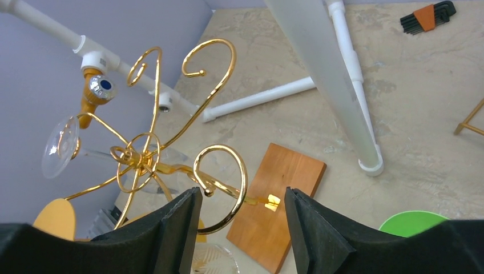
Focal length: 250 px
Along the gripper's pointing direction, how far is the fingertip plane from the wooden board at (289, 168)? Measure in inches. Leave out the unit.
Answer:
7.9
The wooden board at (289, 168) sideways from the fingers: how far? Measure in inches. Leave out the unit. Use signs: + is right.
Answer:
3.3
